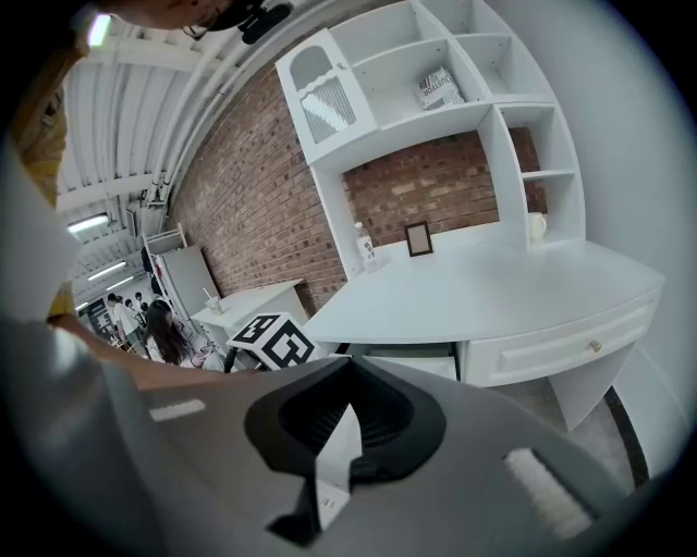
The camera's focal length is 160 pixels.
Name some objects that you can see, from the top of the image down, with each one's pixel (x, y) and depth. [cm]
- clear plastic bottle: [369, 258], 69.6 cm
- white cup: [214, 305], 88.1 cm
- white cabinet: [444, 367], 31.5 cm

